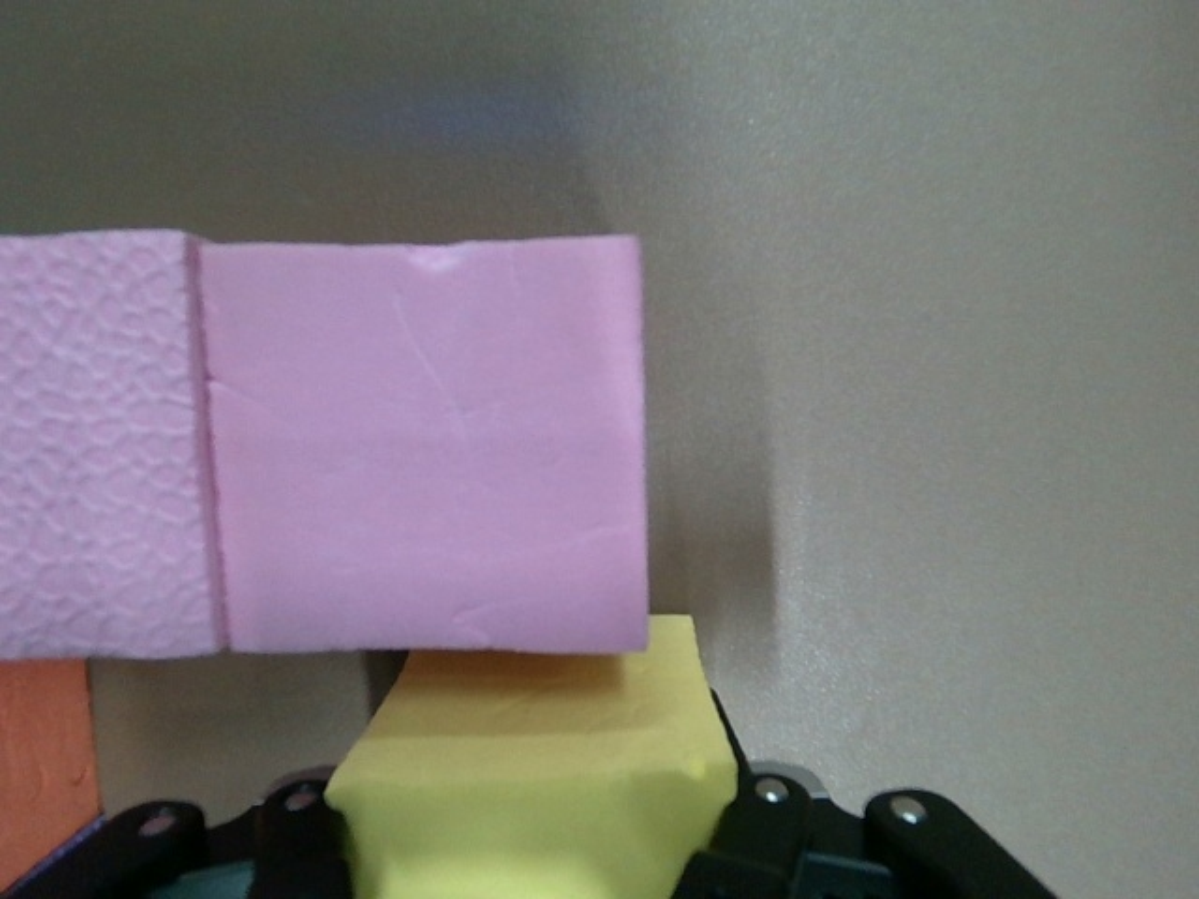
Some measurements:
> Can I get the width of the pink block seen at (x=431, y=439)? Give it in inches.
Around 2.4 in.
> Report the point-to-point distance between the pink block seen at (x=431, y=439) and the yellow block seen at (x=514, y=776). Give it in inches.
Around 2.0 in.
